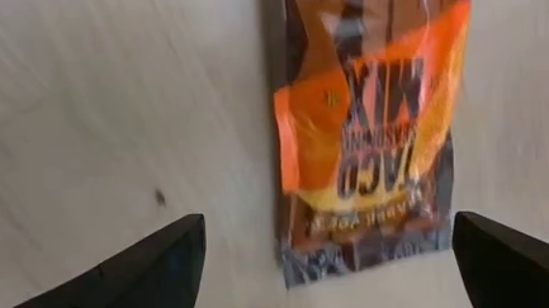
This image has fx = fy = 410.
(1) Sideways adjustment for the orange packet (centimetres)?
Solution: Right by 1.9cm
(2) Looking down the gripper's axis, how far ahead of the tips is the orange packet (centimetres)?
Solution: 4.8cm
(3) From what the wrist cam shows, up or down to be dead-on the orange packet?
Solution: Up
